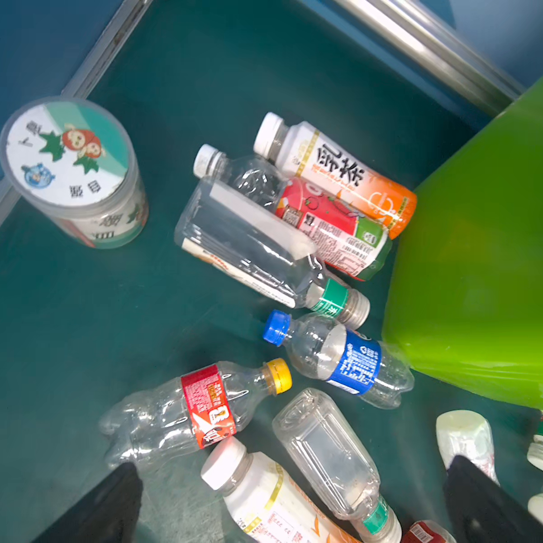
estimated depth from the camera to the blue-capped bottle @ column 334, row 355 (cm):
28.3
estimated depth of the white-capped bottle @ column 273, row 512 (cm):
24.9
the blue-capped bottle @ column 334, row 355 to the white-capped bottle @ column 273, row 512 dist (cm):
13.0
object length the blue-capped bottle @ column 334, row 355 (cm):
15.4
